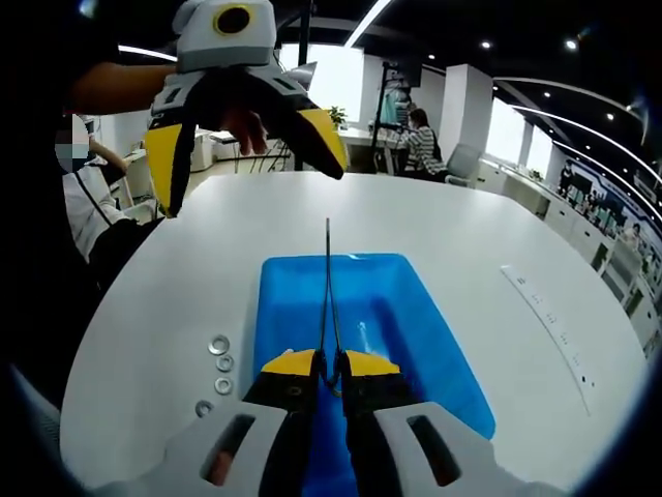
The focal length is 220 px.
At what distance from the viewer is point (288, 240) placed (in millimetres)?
292

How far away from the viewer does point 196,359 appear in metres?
0.14

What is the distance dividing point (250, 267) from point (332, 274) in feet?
0.35

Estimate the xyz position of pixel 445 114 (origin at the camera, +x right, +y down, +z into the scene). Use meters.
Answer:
(2.139, -2.619, 3.114)

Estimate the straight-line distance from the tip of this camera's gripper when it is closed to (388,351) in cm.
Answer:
5.9

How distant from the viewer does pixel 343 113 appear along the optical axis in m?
2.61

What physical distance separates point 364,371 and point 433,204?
1.553 feet

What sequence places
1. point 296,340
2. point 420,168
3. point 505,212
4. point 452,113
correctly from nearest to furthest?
point 296,340 → point 505,212 → point 420,168 → point 452,113

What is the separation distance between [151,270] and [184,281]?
67 mm

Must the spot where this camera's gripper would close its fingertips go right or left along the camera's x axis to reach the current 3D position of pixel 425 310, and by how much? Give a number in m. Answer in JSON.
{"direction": "right", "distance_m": 0.065}

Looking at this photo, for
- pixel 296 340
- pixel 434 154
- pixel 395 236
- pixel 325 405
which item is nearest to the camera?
pixel 325 405

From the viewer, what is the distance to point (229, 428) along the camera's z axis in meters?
0.04

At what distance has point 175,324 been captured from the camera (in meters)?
0.16

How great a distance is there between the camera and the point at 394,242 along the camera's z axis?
0.31 metres

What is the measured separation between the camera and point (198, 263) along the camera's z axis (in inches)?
9.32

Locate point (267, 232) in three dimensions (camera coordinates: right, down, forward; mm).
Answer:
(-93, -30, 305)

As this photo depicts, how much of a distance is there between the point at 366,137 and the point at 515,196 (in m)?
2.16

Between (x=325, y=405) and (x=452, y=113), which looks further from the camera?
(x=452, y=113)

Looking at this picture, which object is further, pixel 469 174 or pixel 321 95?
pixel 321 95

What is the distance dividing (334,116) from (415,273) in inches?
118.69

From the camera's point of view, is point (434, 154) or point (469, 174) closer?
point (469, 174)

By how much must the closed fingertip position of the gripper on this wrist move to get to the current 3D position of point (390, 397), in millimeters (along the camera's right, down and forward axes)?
(17, -10, -62)

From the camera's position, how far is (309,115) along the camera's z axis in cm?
10.7

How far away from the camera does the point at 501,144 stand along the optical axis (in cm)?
321.8

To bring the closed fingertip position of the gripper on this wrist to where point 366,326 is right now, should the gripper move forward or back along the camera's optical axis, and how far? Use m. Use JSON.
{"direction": "forward", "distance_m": 0.059}

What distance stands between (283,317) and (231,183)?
43.4cm

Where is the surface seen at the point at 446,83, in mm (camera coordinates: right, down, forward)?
(2182, -3242, 2797)
